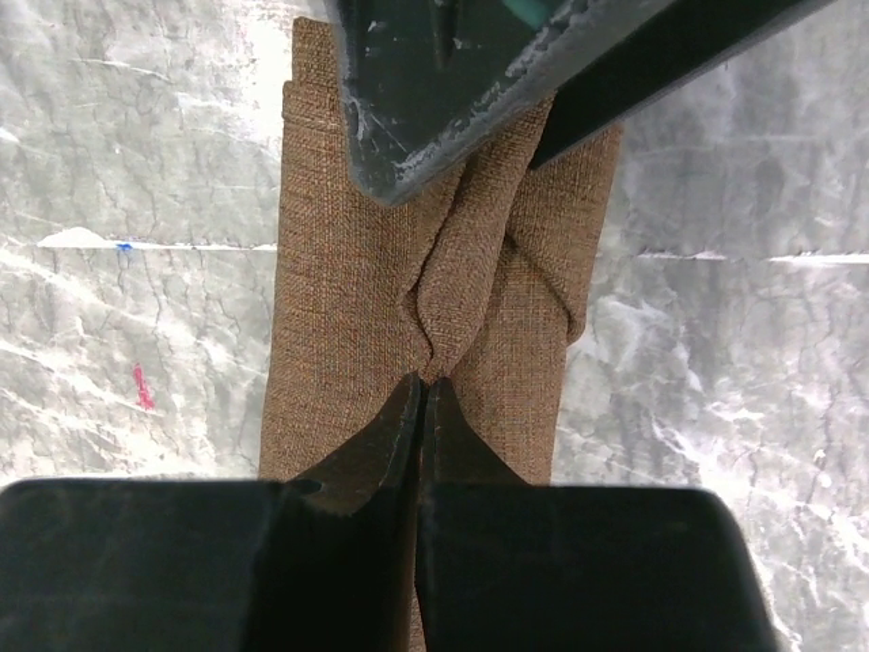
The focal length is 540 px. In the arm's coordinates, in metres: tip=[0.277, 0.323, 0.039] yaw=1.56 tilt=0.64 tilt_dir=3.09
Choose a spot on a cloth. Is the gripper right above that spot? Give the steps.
Cloth: at (459, 284)
Where the gripper would land: (427, 361)
Error right in the image ≈ 0.010 m
Error up in the image ≈ 0.030 m
Image right, in the arm's axes = (cos(yaw), sin(yaw)) = (cos(1.56), sin(1.56)) = (0.011, 1.000)
Image up, in the arm's axes = (-sin(yaw), cos(yaw)) = (-1.000, 0.011)
Move = error right · image right + error up · image up = 0.010 · (0.011, 1.000) + 0.030 · (-1.000, 0.011) = (-0.030, 0.010) m
Target = tip + move = (0.277, 0.323) + (-0.030, 0.010) = (0.247, 0.333) m
Length of the move = √((-0.030)² + 0.010²) = 0.032 m
Lined up (within 0.02 m)? 0.032 ≥ 0.02, so no
